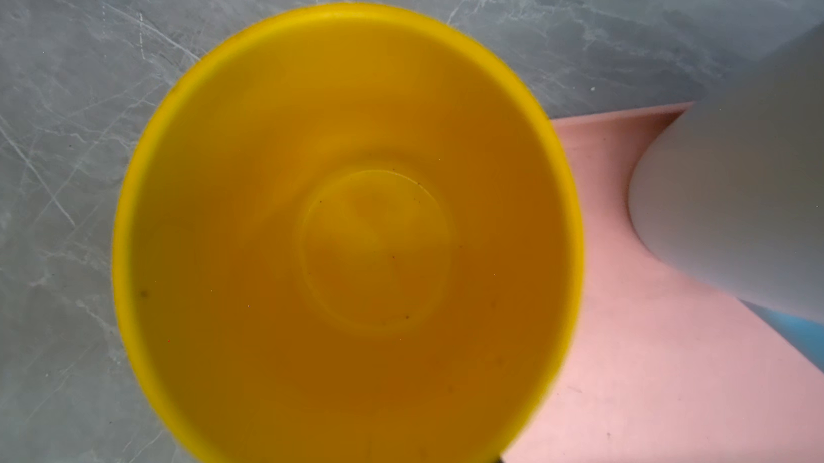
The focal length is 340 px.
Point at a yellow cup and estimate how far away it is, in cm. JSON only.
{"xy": [349, 234], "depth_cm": 14.6}
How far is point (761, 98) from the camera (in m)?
0.089
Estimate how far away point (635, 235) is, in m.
0.147
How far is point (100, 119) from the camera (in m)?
0.175
